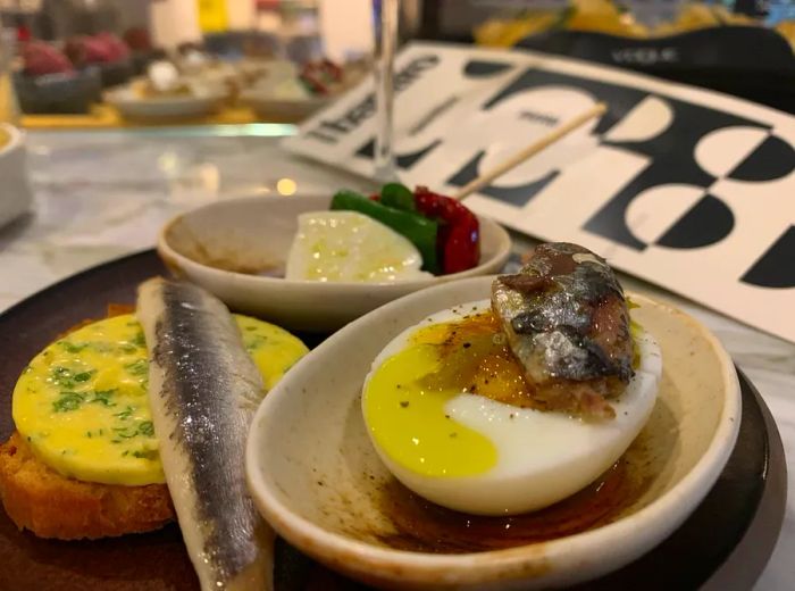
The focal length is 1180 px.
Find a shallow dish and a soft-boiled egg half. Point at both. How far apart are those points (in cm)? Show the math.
Shallow dish: pixel (356, 485), depth ≈ 23.9 cm
Soft-boiled egg half: pixel (490, 418), depth ≈ 22.6 cm
Offset in the image plane ≈ 3.0 cm
Depth offset = 23.9 - 22.6 = 1.3 cm
Straight-line distance = √(offset in the image plane² + depth offset²) = √(3.0² + 1.3²) = 3.3 cm
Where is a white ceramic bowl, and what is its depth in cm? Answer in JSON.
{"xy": [270, 247], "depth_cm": 34.5}
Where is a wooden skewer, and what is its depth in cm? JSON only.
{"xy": [532, 150], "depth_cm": 34.8}
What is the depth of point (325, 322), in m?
0.295
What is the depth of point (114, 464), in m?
0.231
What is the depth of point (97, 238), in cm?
39.4
